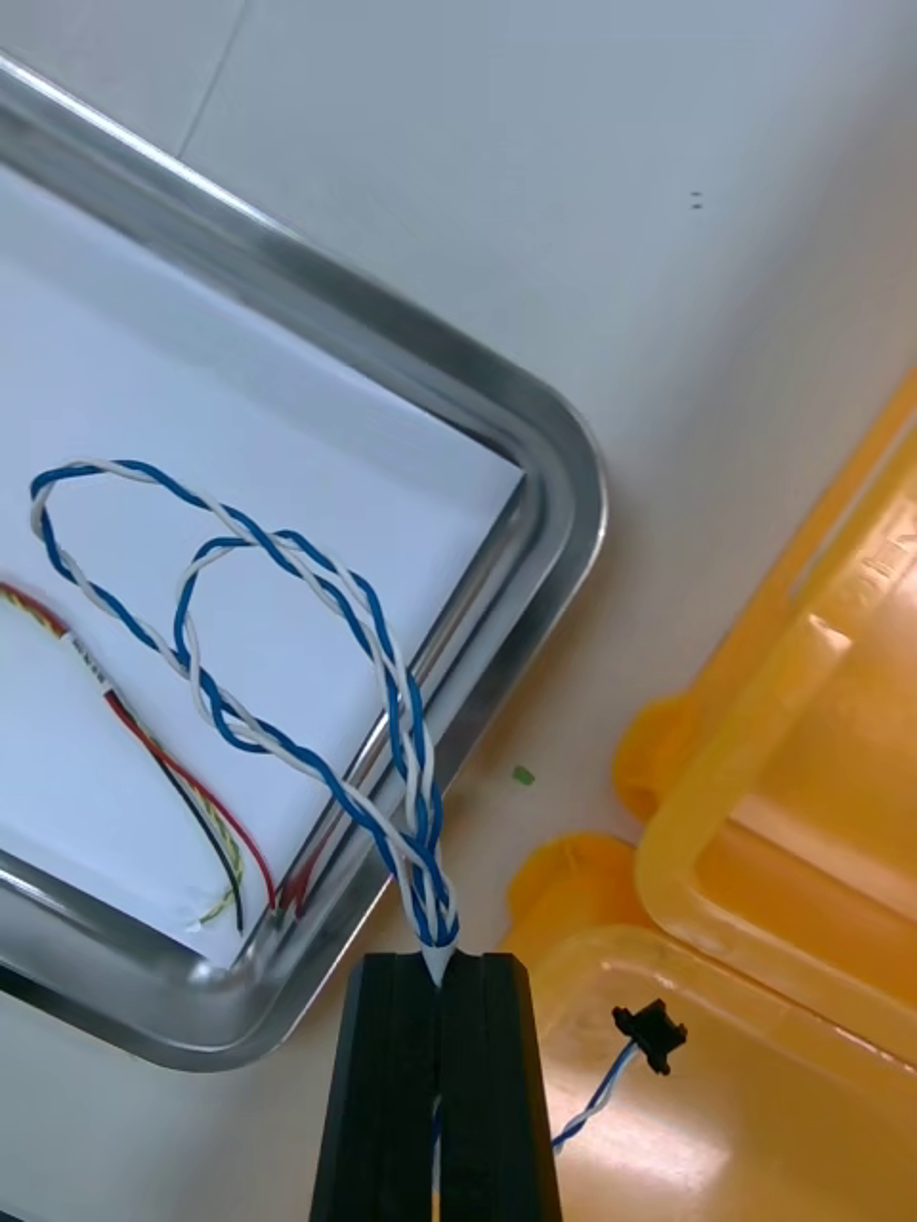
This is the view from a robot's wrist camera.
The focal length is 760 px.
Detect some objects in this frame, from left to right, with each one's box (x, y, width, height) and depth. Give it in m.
metal tray: [0, 59, 606, 1012], 0.260 m
white paper sheet: [0, 170, 520, 796], 0.232 m
yellow plastic bin: [504, 836, 413, 386], 0.293 m
small green scrap: [512, 764, 23, 23], 0.265 m
yellow plastic bin: [615, 376, 302, 689], 0.264 m

